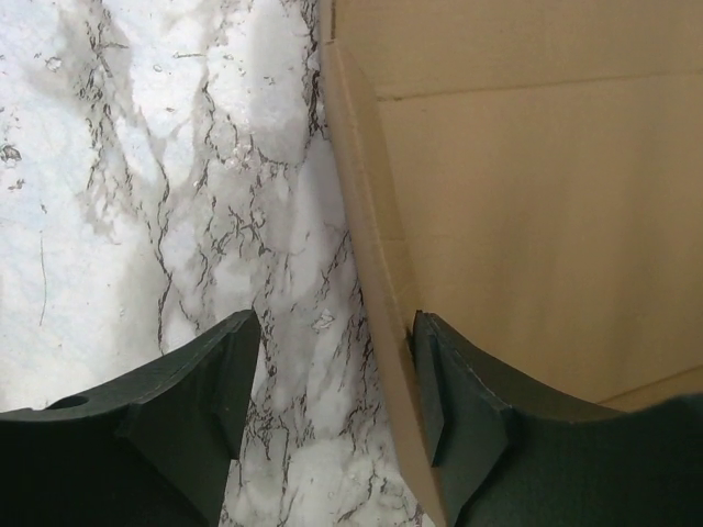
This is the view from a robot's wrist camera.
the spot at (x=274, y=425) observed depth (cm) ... 19.3
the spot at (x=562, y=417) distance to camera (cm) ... 6.1
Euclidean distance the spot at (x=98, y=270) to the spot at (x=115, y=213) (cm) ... 2.5
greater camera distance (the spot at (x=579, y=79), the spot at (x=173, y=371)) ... spot at (x=579, y=79)
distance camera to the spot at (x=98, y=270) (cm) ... 17.7
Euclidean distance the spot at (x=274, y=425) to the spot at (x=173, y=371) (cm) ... 11.3
